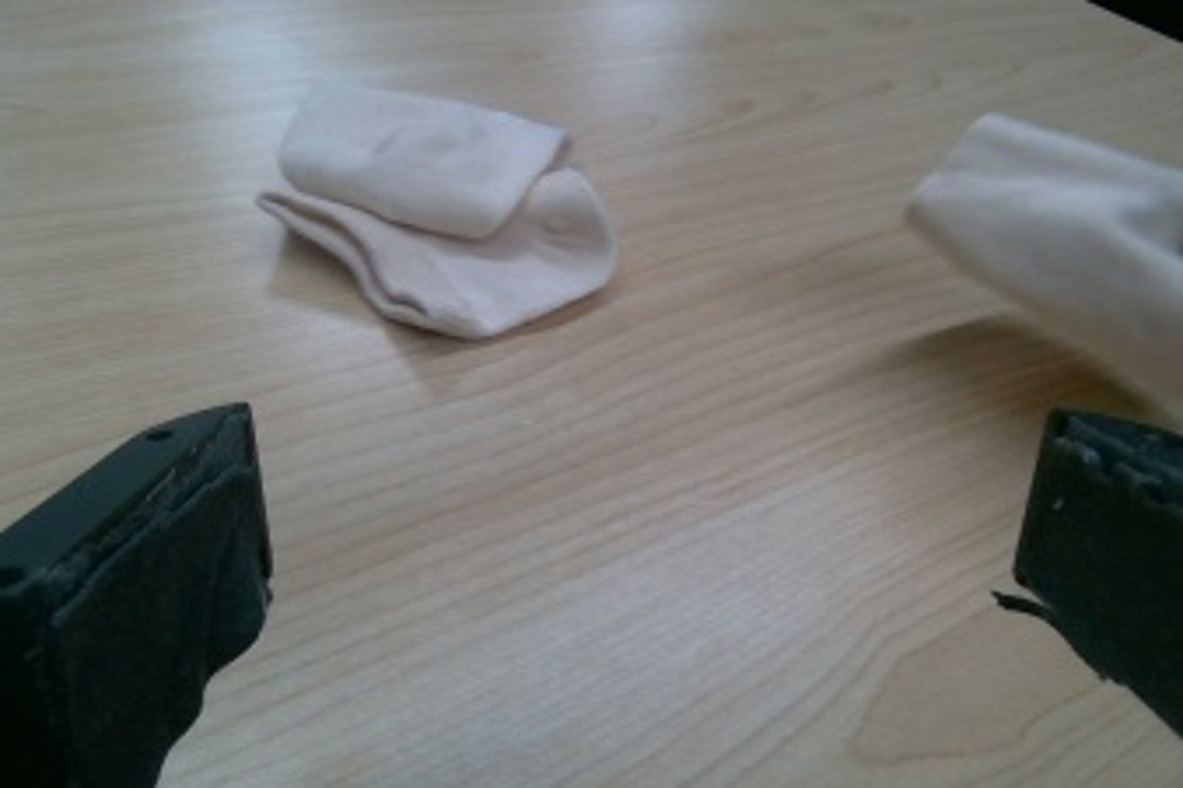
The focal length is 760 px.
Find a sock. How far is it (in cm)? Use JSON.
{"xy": [1062, 218], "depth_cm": 17.5}
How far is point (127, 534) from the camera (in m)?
0.065
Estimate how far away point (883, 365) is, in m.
0.213
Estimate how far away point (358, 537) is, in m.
0.155
